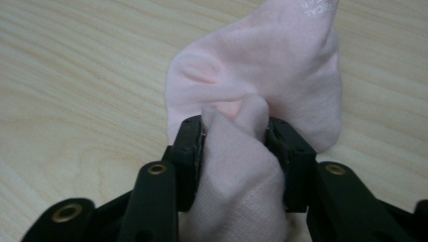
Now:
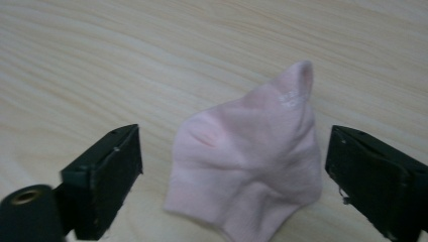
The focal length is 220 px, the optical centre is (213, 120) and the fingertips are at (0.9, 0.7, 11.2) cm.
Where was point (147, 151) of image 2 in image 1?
[128, 114]
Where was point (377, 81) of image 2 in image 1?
[405, 33]
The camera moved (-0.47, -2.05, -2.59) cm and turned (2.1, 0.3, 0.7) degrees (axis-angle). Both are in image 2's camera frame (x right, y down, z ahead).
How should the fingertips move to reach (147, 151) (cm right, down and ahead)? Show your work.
Match in image 1: (128, 114)
Lens distortion: small
Corrected for the turn = (128, 114) rotated by (-2.1, -0.3, -0.7) degrees = (127, 123)
Shift in y = 123 − 151 = -28 px
Pixels from centre = 123 − 120 = 3 px
Depth = (focal length × move down − pixels from centre × move ahead) / shift = (220 × (-2.05) − 3 × (-2.59)) / (-28) = (-451 − (-7.77)) / (-28) = -443.23 / (-28) = 15.8 cm
Right of the camera = (x − centre x) × depth / focal length = (147 − 213) × 15.8 / 220 = -4.7 cm
Down from the camera = (y − centre y) × depth / focal length = (151 − 120) × 15.8 / 220 = 2.2 cm
Offset = (right, down, depth) − fingertips = (-4.7, 2.2, 15.8) − (0.9, 0.7, 11.2) = (-5.6, 1.5, 4.6) cm
Between the fingers? no
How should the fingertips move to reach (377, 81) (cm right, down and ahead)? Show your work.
Match in image 1: (405, 33)
Lens distortion: small
Corrected for the turn = (405, 33) rotated by (-2.1, -0.3, -0.7) degrees = (399, 40)
Shift in y = 40 − 81 = -41 px
Pixels from centre = 40 − 120 = -80 px
Depth = (focal length × move down − pixels from centre × move ahead) / shift = (220 × (-2.05) − (-80) × (-2.59)) / (-41) = (-451 − 207.2) / (-41) = -658.2 / (-41) = 16.1 cm
Right of the camera = (x − centre x) × depth / focal length = (377 − 213) × 16.1 / 220 = 12.0 cm
Down from the camera = (y − centre y) × depth / focal length = (81 − 120) × 16.1 / 220 = -2.9 cm
Offset = (right, down, depth) − fingertips = (12.0, -2.9, 16.1) − (0.9, 0.7, 11.2) = (11.1, -3.6, 4.9) cm
Between the fingers? no
